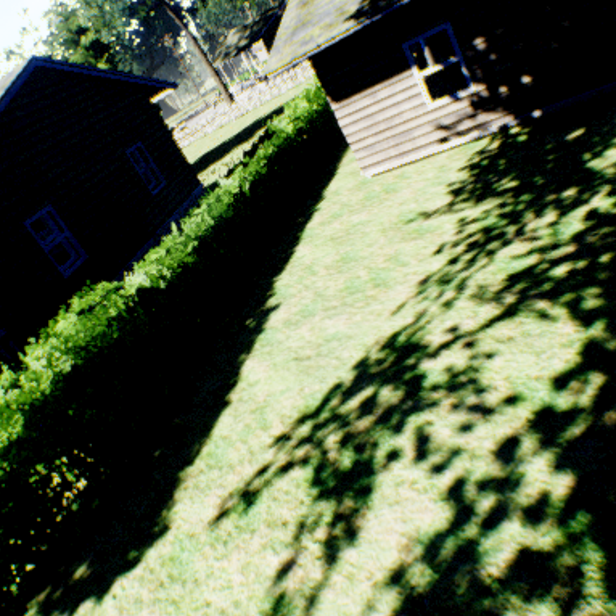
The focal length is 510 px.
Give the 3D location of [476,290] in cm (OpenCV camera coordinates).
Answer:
(228, -28, 747)

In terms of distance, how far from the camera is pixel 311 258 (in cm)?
1101

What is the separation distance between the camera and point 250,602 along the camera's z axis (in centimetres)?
508

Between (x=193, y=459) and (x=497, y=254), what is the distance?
5279 millimetres

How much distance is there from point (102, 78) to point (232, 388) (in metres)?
11.0

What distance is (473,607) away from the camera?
14.0ft

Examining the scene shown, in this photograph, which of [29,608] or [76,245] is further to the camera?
[76,245]

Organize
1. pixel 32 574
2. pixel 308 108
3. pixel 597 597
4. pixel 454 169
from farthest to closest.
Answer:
pixel 308 108 → pixel 454 169 → pixel 32 574 → pixel 597 597

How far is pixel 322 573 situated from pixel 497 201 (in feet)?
22.3

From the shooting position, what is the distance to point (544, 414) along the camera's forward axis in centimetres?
539

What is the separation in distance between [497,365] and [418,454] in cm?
140

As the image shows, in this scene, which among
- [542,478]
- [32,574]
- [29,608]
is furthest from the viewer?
[29,608]

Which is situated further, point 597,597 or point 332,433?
point 332,433

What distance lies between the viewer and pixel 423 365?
22.0 feet

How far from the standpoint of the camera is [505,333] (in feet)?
21.4

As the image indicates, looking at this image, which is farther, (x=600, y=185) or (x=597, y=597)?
(x=600, y=185)

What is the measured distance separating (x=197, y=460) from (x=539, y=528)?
428 cm

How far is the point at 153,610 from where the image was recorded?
5.48 meters

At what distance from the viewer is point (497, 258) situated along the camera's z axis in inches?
310

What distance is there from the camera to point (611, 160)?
8.66 meters

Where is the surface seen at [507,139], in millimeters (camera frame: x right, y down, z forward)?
(4165, -3628, 11317)

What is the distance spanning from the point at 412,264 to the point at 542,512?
15.9 feet

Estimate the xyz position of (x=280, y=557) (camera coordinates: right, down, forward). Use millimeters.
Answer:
(-308, 2453, 5343)
